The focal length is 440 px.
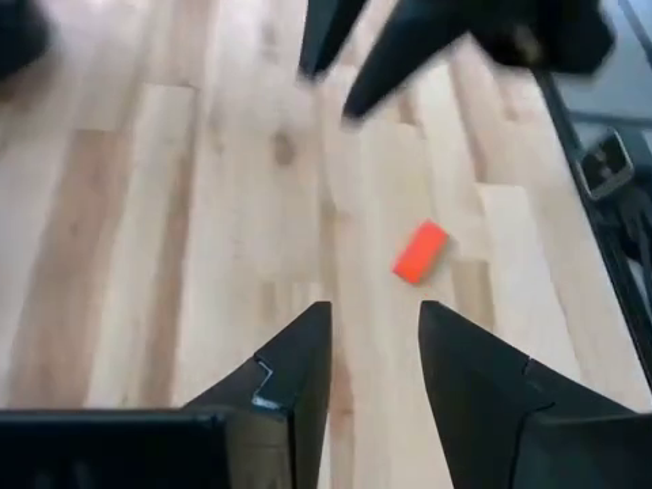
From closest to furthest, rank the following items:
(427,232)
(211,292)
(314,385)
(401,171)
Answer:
(314,385) < (211,292) < (427,232) < (401,171)

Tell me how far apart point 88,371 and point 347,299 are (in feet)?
0.527

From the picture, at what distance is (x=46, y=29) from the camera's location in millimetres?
323

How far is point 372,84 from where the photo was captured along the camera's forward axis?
0.584ft

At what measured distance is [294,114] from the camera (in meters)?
0.368

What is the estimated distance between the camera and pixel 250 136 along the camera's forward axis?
35.1cm

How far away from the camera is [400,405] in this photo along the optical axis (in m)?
0.272

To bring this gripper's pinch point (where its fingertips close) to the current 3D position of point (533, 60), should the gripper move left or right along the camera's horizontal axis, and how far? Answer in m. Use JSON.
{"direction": "right", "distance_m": 0.071}

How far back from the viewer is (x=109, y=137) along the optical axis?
1.083 ft

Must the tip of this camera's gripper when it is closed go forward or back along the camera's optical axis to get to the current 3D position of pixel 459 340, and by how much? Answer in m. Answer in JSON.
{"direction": "back", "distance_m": 0.028}

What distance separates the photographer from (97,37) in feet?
1.224

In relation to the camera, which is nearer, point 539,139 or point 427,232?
point 427,232

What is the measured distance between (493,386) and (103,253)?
0.281m

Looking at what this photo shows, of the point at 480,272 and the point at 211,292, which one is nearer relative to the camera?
the point at 211,292

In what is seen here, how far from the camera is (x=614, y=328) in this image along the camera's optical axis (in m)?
0.320

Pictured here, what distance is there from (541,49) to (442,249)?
0.174 m

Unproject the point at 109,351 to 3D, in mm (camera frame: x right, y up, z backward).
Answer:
(-127, -63, -262)

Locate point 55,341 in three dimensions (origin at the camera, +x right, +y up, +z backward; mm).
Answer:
(-158, -57, -260)

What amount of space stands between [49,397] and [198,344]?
8.2 centimetres

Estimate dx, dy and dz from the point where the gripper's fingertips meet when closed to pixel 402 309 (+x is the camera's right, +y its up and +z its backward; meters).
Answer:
(0.039, -0.025, -0.194)

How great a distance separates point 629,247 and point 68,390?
40.8cm

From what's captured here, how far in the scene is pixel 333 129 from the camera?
0.367 m

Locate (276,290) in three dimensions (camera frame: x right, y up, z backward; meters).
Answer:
(-0.033, -0.030, -0.296)

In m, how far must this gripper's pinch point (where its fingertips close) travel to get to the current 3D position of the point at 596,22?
0.160

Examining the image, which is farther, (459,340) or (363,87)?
(363,87)

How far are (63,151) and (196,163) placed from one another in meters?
0.091

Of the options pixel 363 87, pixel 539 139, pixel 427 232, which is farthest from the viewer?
pixel 539 139
